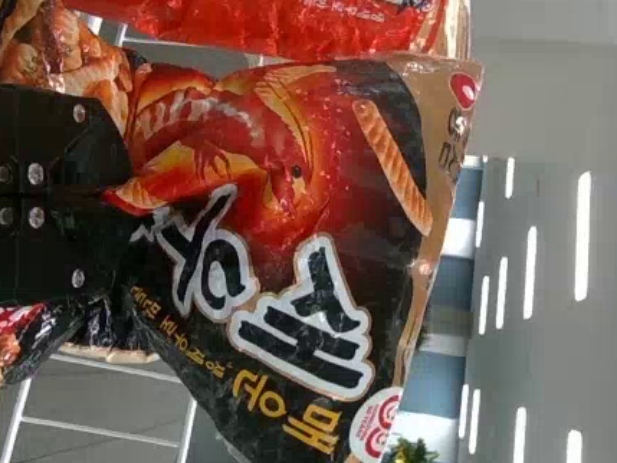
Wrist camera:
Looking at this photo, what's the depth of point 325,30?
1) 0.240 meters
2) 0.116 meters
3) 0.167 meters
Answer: 1) 0.240 meters
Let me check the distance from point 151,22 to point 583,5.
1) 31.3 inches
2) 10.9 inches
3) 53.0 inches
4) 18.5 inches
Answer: 3) 53.0 inches
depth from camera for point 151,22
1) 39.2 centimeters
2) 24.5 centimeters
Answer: 2) 24.5 centimeters
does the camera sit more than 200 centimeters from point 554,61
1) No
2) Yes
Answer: 1) No
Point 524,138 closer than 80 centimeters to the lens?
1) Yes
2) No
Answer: 2) No
